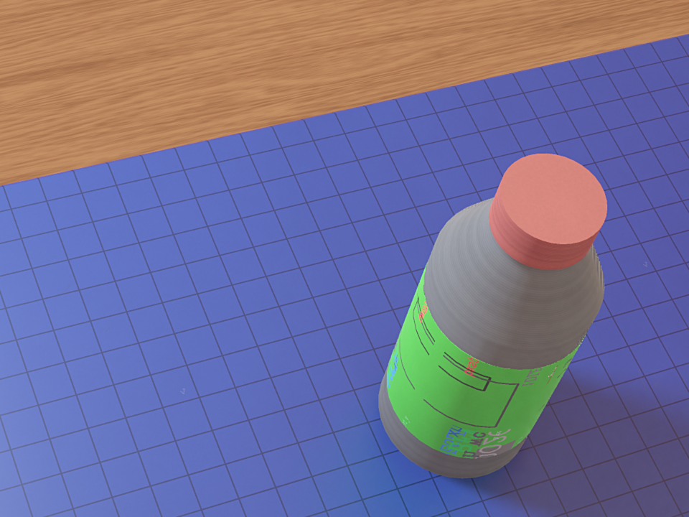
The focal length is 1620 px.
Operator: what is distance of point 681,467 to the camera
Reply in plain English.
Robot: Maybe 54.5 centimetres.
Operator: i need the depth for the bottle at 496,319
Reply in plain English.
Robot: It's about 45.5 centimetres away.
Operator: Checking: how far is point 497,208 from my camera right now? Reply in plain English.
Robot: 44.2 centimetres, roughly.
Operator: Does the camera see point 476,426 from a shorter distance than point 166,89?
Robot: yes
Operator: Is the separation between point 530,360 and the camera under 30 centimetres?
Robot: no
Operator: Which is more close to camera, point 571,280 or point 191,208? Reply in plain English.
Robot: It looks like point 571,280 is nearer.
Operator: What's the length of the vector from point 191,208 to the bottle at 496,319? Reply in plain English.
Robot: 15.3 centimetres
